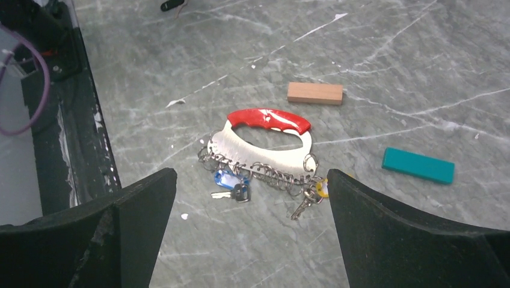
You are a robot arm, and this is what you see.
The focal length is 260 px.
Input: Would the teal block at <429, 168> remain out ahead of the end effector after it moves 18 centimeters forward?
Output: Nope.
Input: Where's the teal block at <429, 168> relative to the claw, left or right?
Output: Right.
